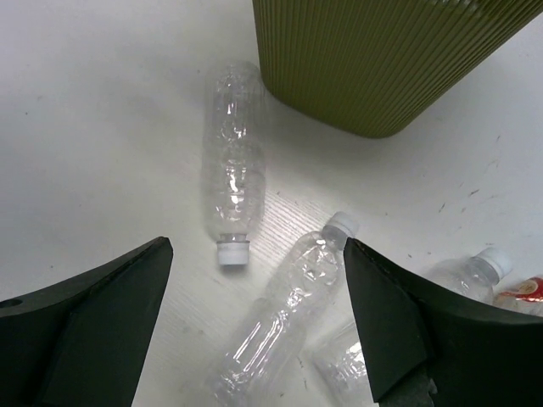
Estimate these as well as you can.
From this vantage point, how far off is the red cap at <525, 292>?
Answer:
Approximately 31.6 cm.
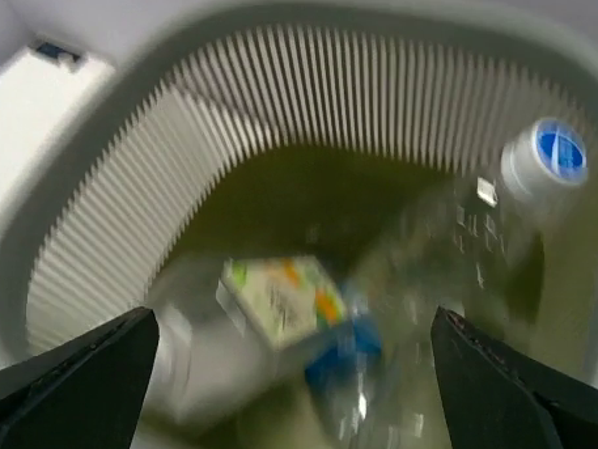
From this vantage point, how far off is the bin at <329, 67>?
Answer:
Approximately 30.5 cm.
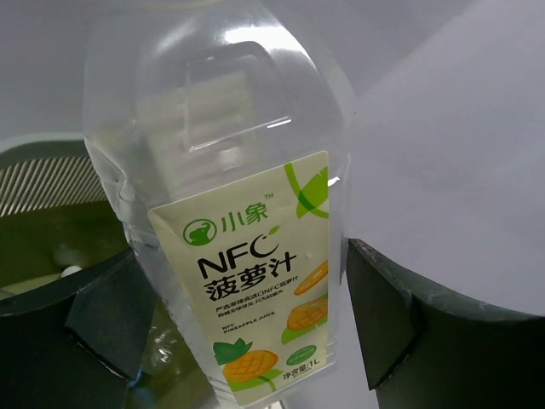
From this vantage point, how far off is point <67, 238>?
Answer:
Approximately 40.0 cm.
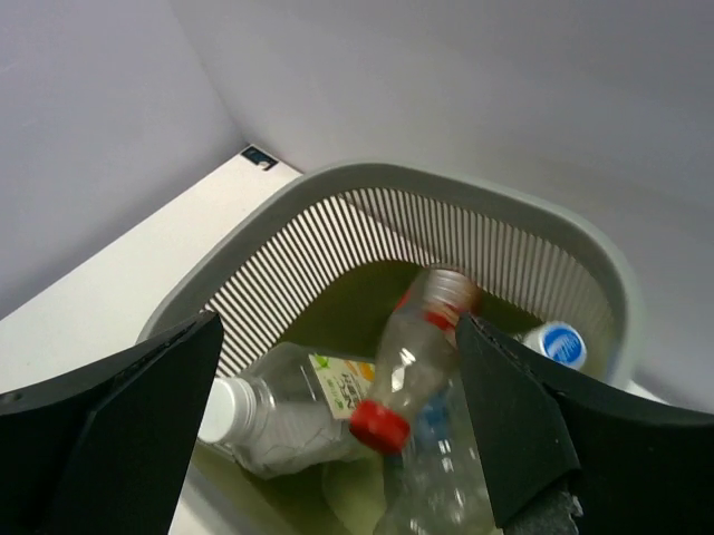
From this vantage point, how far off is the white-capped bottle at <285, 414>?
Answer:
Approximately 29.3 cm.
